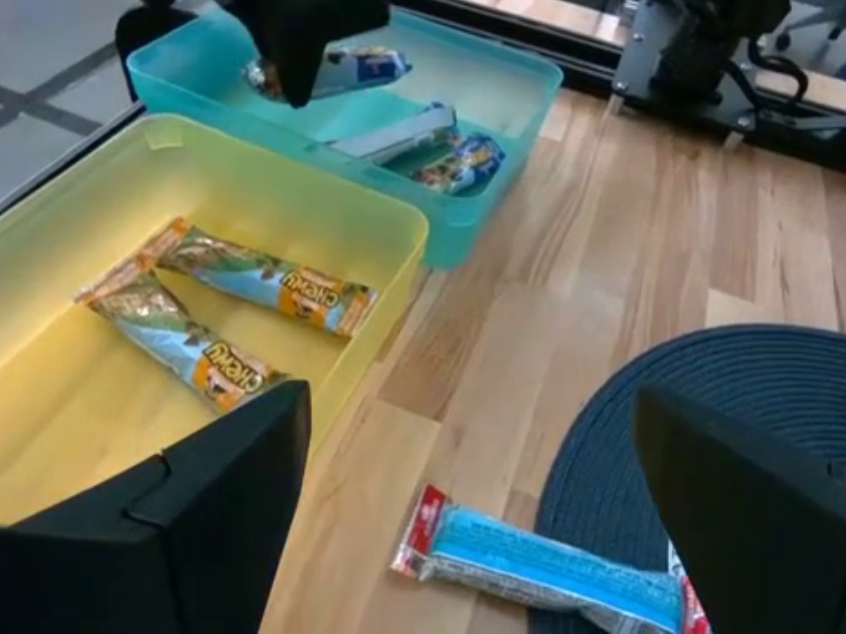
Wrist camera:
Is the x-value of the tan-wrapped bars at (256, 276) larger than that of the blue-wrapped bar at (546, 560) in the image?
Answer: No.
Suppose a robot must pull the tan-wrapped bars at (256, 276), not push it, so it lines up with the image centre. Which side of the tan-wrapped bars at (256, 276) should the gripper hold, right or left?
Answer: Right.
